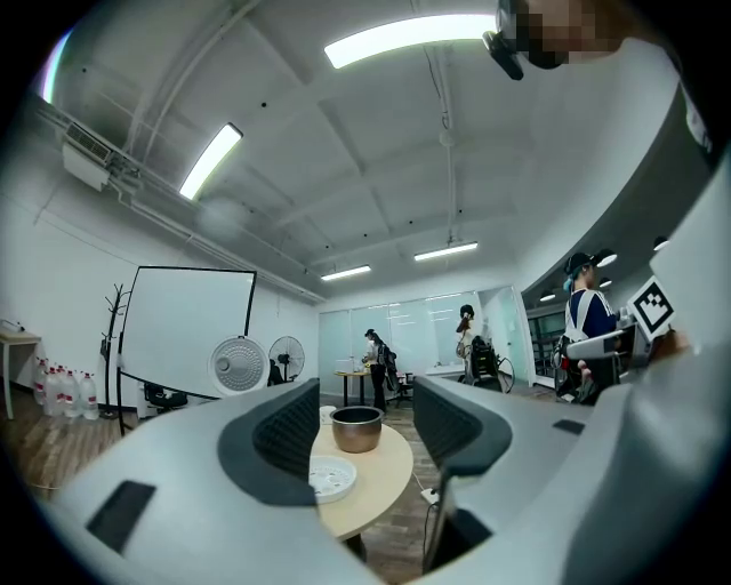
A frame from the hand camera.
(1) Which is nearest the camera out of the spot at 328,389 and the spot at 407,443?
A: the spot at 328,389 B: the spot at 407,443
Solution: B
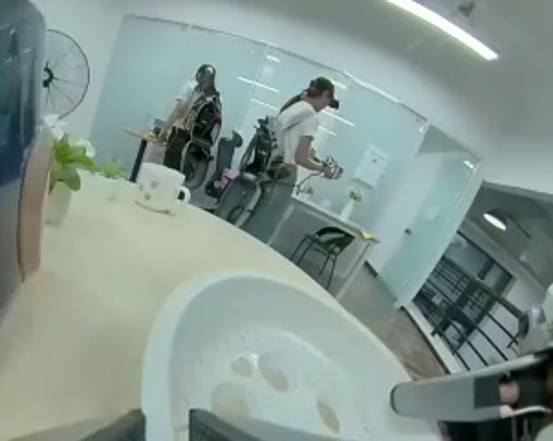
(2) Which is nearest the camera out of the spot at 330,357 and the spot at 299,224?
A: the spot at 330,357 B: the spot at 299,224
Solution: A
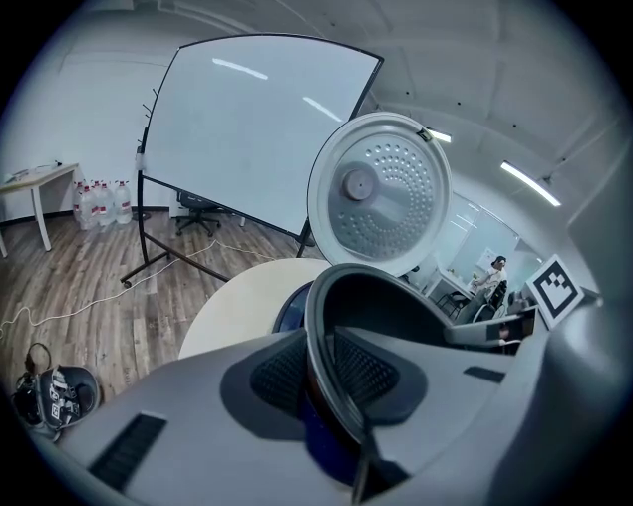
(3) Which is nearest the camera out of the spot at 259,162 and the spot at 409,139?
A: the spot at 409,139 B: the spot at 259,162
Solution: A
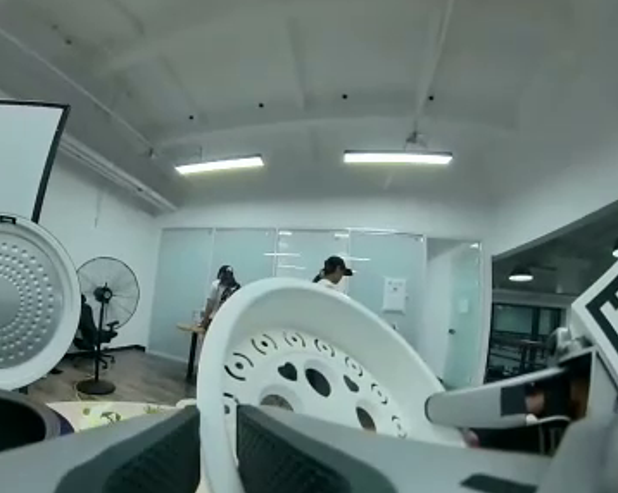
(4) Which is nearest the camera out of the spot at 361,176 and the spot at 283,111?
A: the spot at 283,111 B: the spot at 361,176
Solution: A
